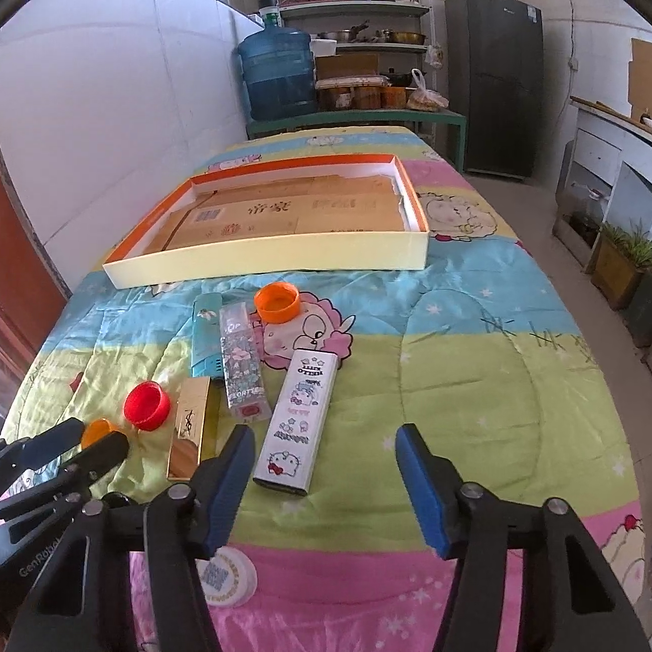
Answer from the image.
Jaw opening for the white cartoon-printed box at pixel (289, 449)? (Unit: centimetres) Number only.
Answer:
2.5
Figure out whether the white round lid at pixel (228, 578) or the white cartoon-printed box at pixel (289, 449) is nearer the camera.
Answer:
white round lid
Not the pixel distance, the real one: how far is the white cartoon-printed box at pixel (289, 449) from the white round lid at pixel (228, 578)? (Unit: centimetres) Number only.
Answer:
6.8
